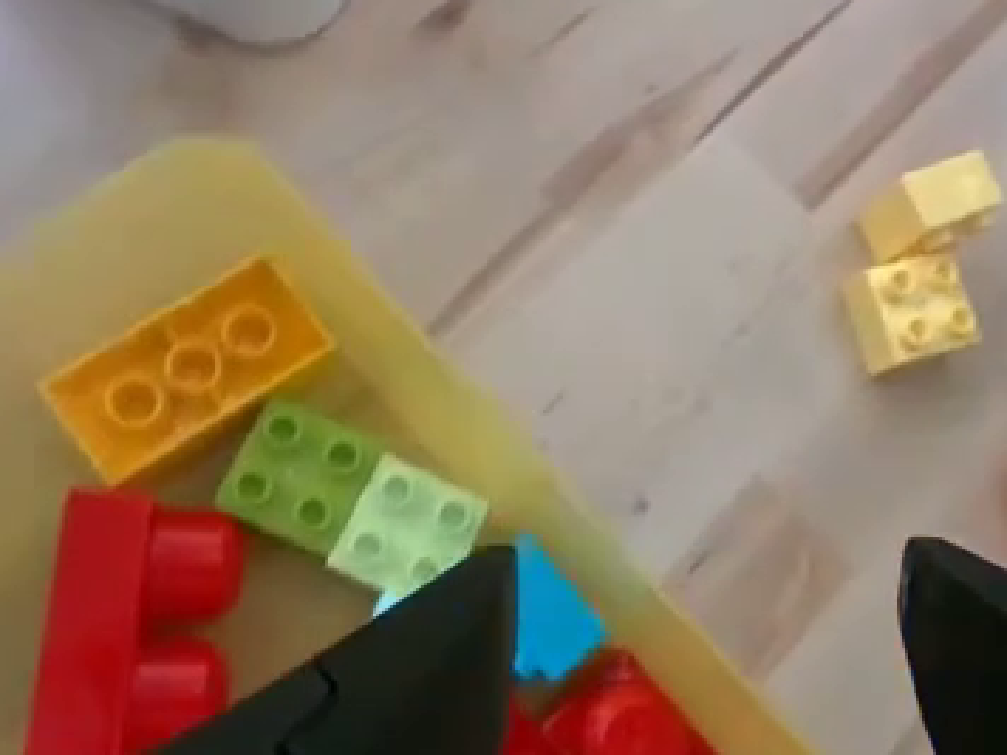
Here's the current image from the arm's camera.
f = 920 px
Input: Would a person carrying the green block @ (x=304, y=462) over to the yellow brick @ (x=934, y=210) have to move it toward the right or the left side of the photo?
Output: Right.
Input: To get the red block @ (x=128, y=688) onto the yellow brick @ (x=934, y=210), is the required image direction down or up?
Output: Up.
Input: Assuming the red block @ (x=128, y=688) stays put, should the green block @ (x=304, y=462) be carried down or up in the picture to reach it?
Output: Down.
